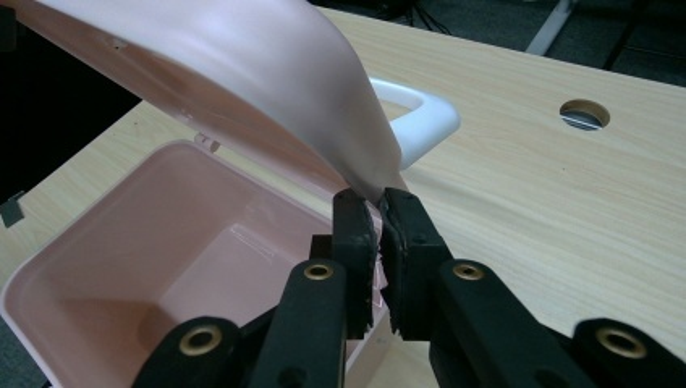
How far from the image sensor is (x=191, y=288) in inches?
13.30

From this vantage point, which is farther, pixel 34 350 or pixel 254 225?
pixel 254 225

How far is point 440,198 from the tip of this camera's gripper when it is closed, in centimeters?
26.2

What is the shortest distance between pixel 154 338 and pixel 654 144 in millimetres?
522

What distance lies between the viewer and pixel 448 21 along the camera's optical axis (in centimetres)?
159.5

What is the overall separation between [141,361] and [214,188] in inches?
6.39

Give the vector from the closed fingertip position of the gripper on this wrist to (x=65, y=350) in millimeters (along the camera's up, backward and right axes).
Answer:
(-97, -119, -192)

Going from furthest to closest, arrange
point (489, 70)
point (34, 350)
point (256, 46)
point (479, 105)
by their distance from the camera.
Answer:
point (489, 70)
point (479, 105)
point (34, 350)
point (256, 46)

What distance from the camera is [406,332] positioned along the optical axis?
79mm

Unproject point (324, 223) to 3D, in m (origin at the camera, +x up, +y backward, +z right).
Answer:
(-0.019, -0.218, -0.011)

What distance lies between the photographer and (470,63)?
465 mm

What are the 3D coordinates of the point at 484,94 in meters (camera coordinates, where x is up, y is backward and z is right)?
(0.122, -0.430, 0.174)

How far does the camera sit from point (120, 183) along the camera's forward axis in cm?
25.9

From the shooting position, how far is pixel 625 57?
1.302m

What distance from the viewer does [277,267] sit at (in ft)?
1.106

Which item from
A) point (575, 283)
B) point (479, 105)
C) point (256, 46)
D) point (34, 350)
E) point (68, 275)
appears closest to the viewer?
point (256, 46)

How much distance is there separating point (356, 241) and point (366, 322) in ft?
0.060

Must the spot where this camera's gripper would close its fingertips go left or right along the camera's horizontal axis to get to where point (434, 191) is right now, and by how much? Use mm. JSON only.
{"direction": "right", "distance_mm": 86}

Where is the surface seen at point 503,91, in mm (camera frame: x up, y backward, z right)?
(125, -429, 198)

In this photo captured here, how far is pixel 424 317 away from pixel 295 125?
52mm

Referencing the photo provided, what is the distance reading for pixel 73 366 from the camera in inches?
8.79

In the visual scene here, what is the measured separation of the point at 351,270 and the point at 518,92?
42.8cm

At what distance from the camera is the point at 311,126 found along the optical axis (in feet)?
0.270

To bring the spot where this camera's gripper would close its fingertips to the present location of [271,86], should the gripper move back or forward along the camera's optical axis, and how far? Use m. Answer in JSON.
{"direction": "back", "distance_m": 0.038}

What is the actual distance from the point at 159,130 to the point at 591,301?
0.527 meters

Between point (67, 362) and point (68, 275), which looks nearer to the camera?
point (67, 362)

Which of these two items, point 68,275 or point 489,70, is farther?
point 489,70
